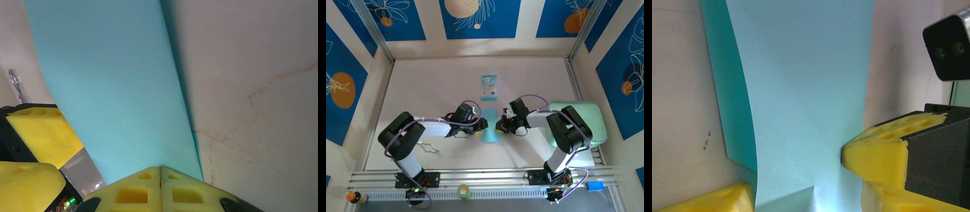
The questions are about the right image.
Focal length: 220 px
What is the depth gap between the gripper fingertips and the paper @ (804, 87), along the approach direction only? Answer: 0.035 m.
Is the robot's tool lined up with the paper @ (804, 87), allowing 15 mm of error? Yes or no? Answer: No.
